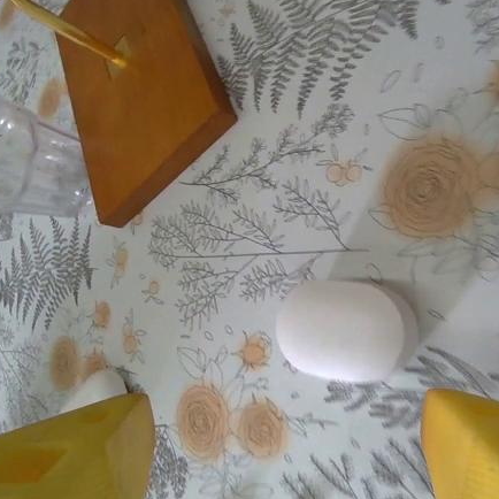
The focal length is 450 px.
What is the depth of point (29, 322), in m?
0.375
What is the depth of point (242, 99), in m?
0.267
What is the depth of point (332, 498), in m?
0.200
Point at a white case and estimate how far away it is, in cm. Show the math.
Pixel: (346, 331)
Edge pixels: (276, 327), (418, 335)
Apparent size = sqrt((418 - 276)^2 + (335 - 327)^2) = 142 px
Physical size ≈ 6.0 cm
Distance = focal length * physical size / apparent size = 450 * 6.0 / 142 = 19.0 cm
